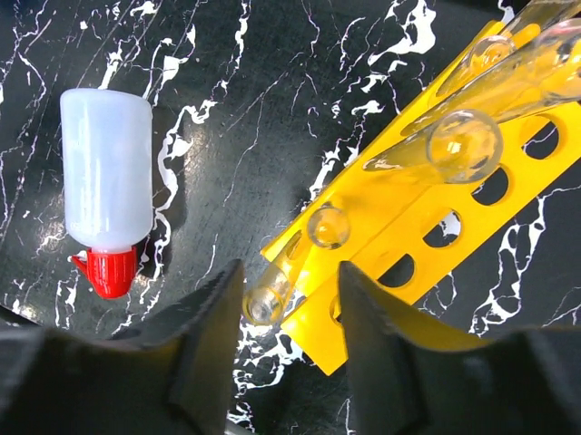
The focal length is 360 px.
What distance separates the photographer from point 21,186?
30.4cm

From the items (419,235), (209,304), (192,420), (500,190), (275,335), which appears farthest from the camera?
(275,335)

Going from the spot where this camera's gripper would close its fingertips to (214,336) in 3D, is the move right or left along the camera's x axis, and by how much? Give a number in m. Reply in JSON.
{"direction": "left", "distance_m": 0.020}

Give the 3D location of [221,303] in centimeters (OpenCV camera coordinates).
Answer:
(-2.1, 2.4, 10.3)

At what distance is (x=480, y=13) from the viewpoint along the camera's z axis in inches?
9.74

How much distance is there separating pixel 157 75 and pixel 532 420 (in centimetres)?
30.9

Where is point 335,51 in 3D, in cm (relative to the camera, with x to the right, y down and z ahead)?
(3.1, -12.6, 26.2)

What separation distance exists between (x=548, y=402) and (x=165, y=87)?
303mm

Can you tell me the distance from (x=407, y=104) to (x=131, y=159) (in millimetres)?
202

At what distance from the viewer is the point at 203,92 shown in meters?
0.277

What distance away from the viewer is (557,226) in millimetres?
257

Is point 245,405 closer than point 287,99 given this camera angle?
No

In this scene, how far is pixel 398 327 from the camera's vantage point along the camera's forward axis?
0.078 meters

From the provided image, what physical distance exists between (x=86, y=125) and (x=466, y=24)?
0.271 metres

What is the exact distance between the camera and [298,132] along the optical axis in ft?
0.892

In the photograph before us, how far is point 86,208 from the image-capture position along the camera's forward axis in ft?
0.797

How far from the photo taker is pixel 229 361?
0.379 feet

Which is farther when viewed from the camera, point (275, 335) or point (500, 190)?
point (275, 335)

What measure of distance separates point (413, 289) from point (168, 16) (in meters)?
0.267

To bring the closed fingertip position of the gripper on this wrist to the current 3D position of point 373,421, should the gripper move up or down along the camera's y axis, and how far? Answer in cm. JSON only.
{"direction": "down", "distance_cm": 2.9}

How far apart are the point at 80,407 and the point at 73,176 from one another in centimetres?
24.2

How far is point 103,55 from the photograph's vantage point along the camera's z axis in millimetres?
283

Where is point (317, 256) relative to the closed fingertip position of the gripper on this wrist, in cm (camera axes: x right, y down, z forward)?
(1.4, 0.0, 4.4)

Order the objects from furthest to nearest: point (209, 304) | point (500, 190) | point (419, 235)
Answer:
point (500, 190) → point (419, 235) → point (209, 304)

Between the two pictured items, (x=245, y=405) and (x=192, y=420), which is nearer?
(x=192, y=420)

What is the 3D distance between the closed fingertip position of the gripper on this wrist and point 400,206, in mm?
73

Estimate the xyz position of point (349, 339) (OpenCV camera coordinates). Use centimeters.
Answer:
(1.9, 4.0, 12.0)
